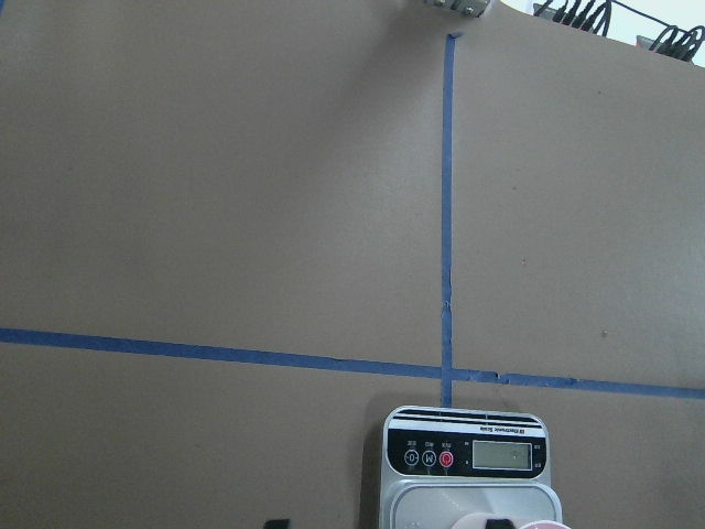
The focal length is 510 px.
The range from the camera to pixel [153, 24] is 0.446m.
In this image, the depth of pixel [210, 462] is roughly 0.377m.
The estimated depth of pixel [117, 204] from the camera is 0.402m.
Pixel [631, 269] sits 0.526m from the camera.
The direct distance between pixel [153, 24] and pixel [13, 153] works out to 0.161m.
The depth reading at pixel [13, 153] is 0.390m.
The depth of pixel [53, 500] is 0.345m.
